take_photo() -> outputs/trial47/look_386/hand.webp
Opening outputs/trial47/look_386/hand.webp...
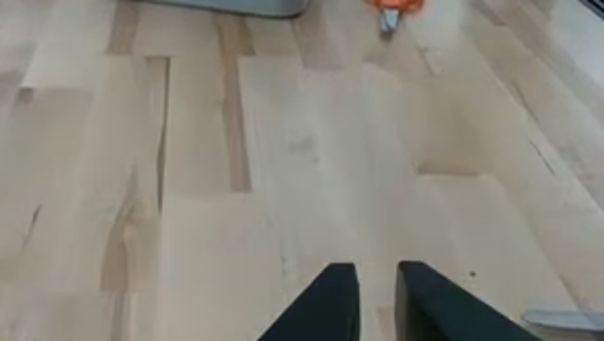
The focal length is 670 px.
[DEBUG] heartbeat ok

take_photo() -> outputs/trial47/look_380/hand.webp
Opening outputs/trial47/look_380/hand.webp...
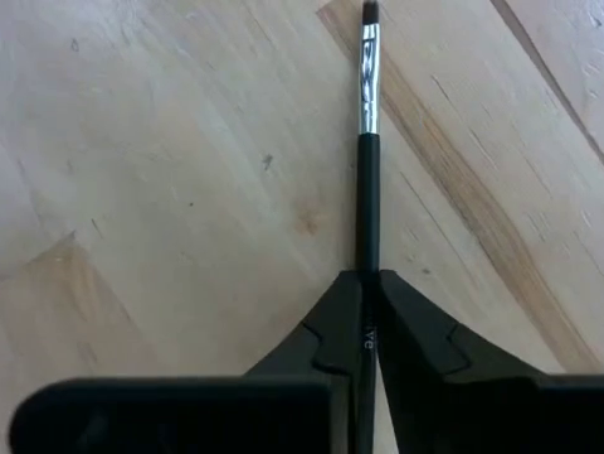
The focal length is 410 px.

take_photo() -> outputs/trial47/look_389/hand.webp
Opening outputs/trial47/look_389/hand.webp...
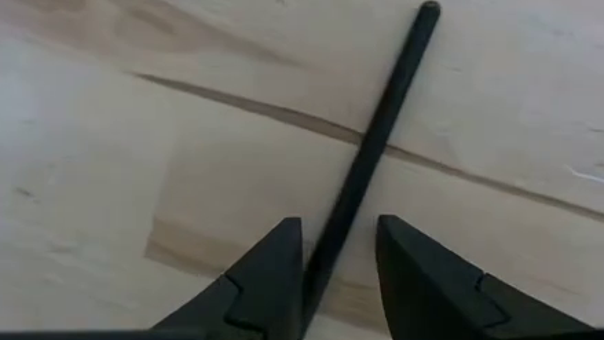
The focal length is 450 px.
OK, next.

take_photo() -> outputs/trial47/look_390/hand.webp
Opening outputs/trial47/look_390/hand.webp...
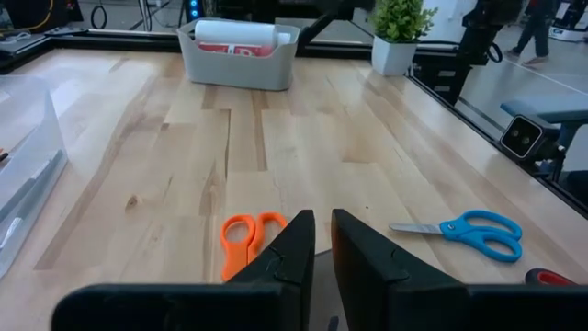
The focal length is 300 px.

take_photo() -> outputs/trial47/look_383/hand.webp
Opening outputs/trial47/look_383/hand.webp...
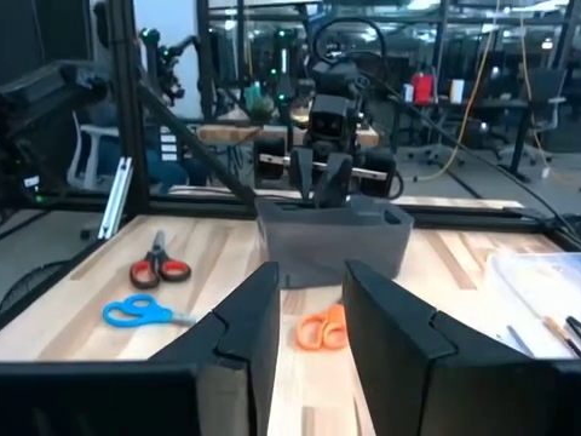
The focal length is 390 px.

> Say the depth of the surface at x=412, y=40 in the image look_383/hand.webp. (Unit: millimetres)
3676 millimetres from the camera.
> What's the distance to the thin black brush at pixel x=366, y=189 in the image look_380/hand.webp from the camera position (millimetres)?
Somewhere near 105 millimetres.
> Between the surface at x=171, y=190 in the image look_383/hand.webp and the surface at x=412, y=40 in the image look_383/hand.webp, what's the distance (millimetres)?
3528 millimetres
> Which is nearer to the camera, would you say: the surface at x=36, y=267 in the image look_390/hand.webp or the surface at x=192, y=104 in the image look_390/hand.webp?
The surface at x=36, y=267 in the image look_390/hand.webp is closer to the camera.
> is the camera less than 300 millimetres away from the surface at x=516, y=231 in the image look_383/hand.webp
No.
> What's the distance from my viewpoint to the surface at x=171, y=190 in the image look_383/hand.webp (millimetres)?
The depth is 845 millimetres.
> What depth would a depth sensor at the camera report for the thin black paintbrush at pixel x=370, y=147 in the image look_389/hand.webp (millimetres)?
It's 108 millimetres away.
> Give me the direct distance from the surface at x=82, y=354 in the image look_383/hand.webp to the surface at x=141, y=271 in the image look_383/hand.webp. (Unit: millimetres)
Around 153 millimetres.
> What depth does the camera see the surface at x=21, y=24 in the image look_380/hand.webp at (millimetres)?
Around 115 millimetres.
